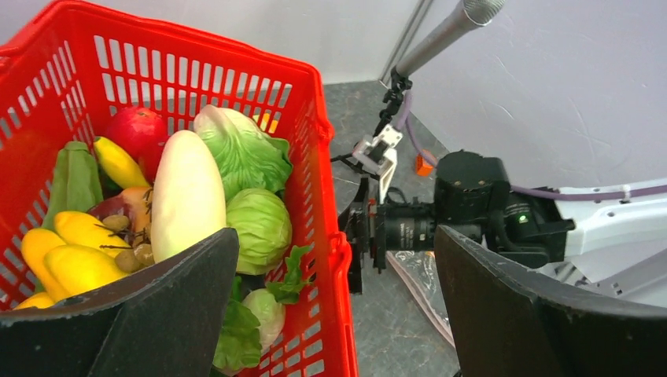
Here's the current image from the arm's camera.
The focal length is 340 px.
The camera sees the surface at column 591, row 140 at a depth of 71cm.
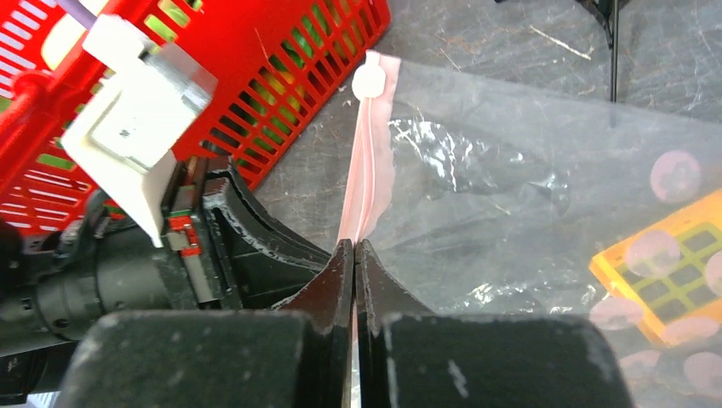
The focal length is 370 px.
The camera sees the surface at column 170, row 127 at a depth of 13cm.
